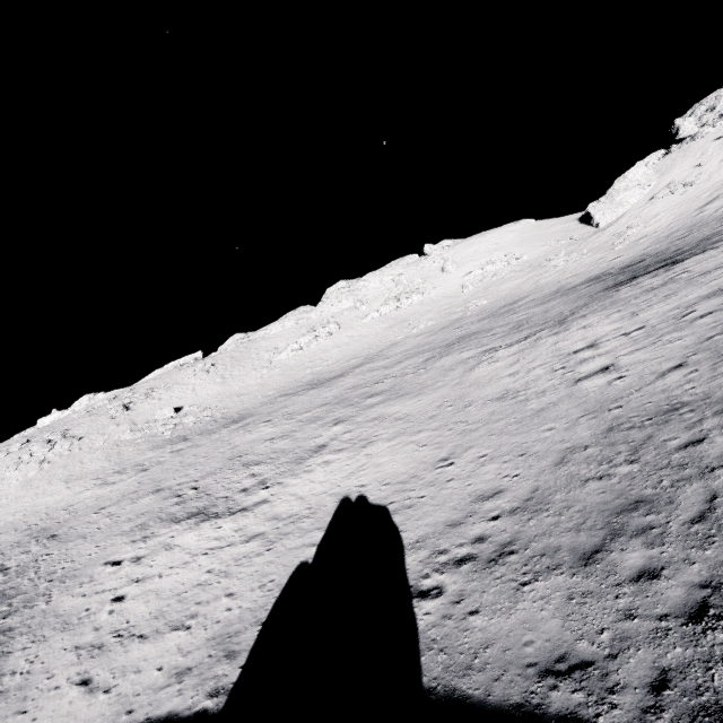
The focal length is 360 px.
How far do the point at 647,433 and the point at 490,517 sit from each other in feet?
16.9

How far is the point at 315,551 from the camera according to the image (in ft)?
45.0

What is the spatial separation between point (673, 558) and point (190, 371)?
63.5 metres

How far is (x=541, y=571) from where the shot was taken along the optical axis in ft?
27.1

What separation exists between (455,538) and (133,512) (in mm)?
21808

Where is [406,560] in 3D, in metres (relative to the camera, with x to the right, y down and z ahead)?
(1.35, 6.05, 10.97)

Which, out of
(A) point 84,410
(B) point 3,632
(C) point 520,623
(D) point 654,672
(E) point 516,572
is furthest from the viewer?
(A) point 84,410

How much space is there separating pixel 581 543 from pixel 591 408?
647cm

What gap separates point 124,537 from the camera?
66.7 ft

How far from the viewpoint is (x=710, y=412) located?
979 centimetres

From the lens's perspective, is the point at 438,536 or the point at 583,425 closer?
the point at 438,536

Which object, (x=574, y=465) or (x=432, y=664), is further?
(x=574, y=465)

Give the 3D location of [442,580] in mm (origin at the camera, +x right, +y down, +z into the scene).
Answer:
(2156, 5834, 9648)

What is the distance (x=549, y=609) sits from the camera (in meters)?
7.32

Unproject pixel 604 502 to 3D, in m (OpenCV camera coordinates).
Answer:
(6.13, 3.54, 9.10)

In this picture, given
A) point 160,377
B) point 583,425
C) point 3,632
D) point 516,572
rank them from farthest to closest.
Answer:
point 160,377 > point 3,632 > point 583,425 > point 516,572

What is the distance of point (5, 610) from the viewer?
16875 mm

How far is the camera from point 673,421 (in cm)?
1028

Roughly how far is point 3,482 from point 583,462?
54.6 meters

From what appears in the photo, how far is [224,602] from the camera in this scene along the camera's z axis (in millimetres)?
12828

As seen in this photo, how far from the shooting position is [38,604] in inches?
650

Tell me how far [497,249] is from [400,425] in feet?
185

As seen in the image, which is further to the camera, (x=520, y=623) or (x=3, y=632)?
(x=3, y=632)
